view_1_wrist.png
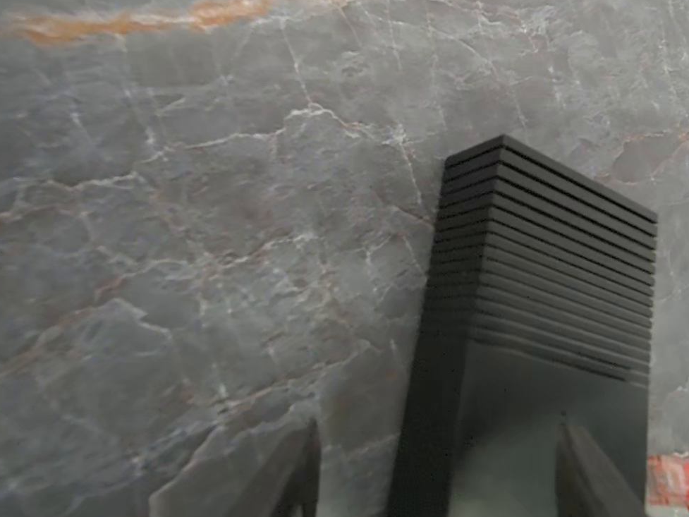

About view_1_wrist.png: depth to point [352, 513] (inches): 4.9
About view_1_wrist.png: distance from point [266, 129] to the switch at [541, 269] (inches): 3.1
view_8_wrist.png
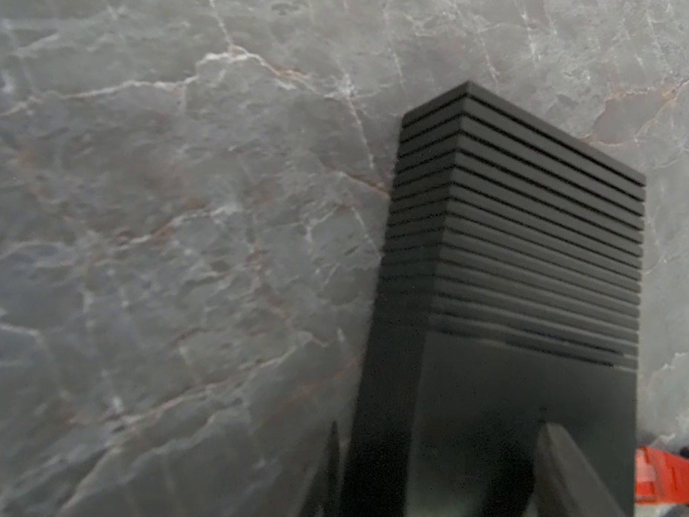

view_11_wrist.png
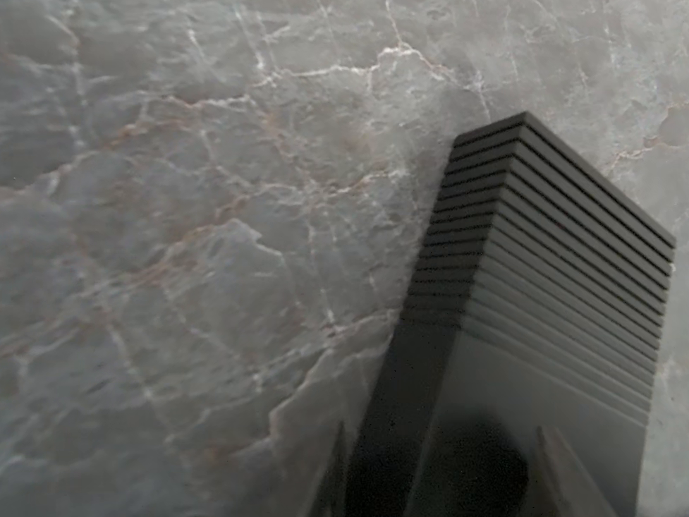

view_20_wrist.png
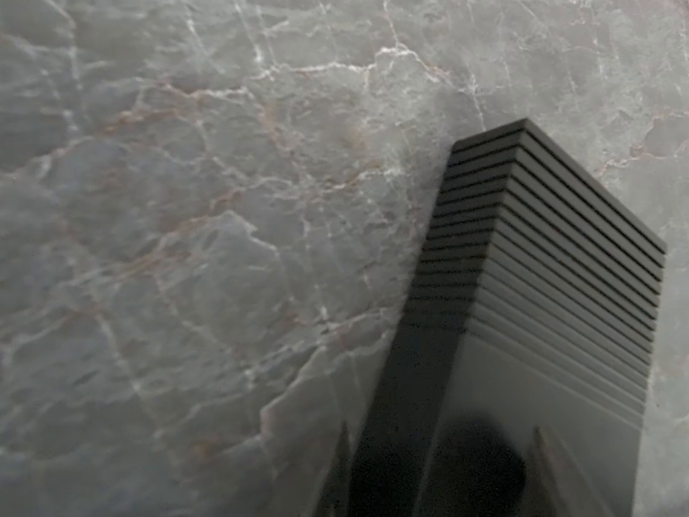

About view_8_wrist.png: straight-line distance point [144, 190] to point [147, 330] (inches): 1.0
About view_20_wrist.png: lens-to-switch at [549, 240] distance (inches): 4.2
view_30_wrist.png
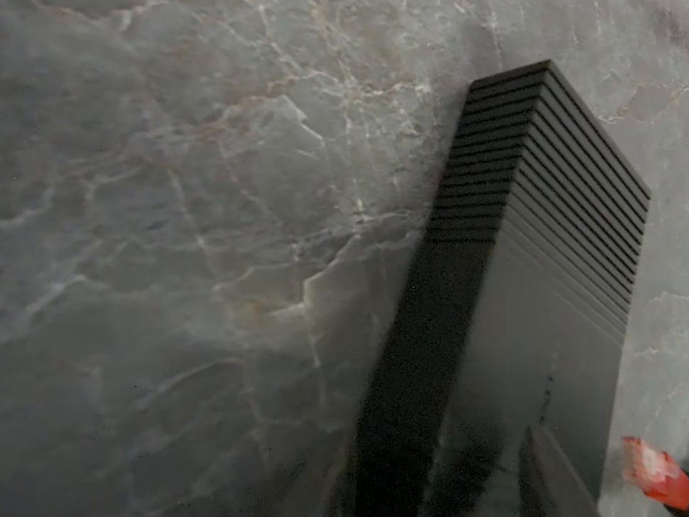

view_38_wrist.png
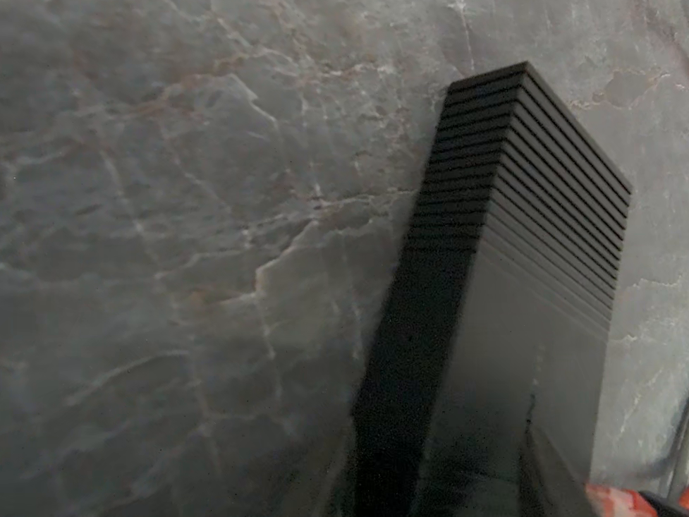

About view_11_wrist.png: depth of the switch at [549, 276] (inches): 4.1
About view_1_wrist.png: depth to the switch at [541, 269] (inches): 4.7
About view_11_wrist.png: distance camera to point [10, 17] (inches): 3.5
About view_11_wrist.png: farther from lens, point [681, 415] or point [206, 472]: point [681, 415]
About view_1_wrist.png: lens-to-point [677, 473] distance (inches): 5.3
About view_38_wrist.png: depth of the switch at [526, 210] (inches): 4.4
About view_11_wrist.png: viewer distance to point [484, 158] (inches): 4.4
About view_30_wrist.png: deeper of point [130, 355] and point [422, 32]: point [422, 32]
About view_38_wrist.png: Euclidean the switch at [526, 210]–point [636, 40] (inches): 6.5
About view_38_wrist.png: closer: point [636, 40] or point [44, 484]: point [44, 484]
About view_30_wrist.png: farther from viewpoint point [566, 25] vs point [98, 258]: point [566, 25]
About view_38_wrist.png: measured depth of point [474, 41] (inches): 5.5
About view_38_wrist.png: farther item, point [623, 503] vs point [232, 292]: point [623, 503]
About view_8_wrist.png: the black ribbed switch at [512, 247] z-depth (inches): 3.9
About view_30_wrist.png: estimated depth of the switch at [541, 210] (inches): 4.4
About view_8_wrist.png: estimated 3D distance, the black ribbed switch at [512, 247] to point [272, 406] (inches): 2.3
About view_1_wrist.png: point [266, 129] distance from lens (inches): 4.8
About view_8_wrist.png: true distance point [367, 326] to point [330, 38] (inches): 2.6
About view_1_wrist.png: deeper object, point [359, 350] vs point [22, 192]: point [359, 350]
